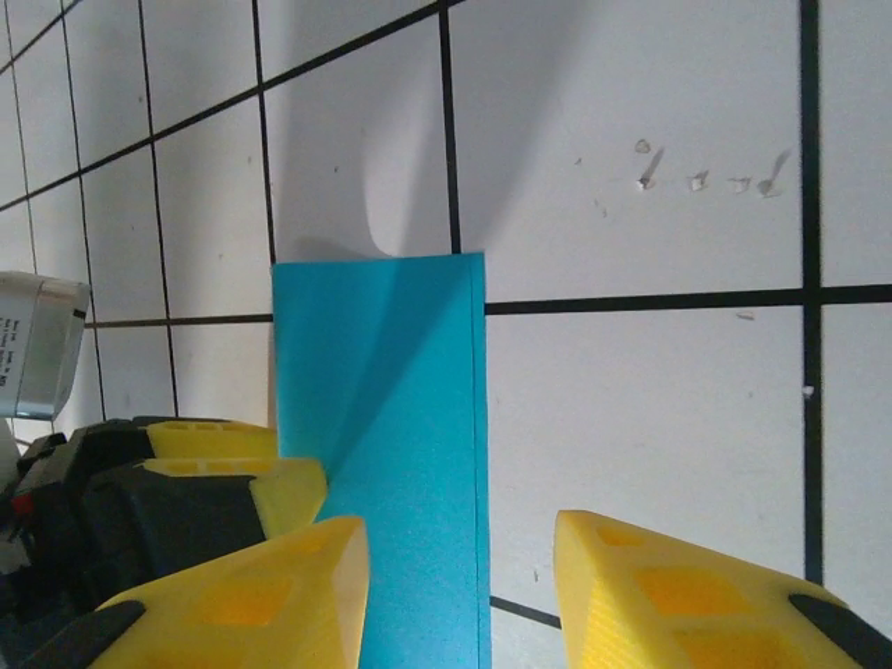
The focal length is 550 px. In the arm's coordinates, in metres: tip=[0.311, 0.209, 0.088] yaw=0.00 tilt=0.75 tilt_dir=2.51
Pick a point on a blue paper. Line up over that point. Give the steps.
Blue paper: at (379, 337)
Going straight down, the gripper lands at: (624, 447)
Error right in the picture: about -0.091 m
Error up in the picture: about 0.030 m
Picture right, in the arm's axes = (cos(yaw), sin(yaw)) = (cos(0.00), sin(0.00)) = (1.000, 0.000)
Picture up, in the arm's axes = (-sin(yaw), cos(yaw)) = (0.000, 1.000)
Move = error right * picture right + error up * picture up = -0.091 * (1.000, 0.000) + 0.030 * (0.000, 1.000) = (-0.091, 0.030) m
Goal = tip + move = (0.311, 0.209) + (-0.091, 0.030) = (0.220, 0.239) m
Distance to move = sqrt((-0.091)^2 + 0.030^2) = 0.096 m
Lined up before the move (within 0.02 m)? 0.096 >= 0.02, so no
